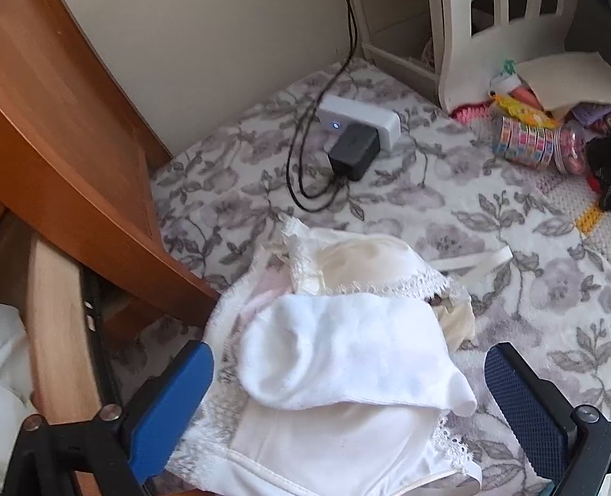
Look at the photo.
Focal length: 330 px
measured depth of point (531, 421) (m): 0.063
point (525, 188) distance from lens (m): 0.333
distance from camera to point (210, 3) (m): 0.396
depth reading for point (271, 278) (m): 0.267
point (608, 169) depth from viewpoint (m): 0.280
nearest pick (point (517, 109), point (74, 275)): point (74, 275)
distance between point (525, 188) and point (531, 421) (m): 0.362
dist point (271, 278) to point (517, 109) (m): 0.387
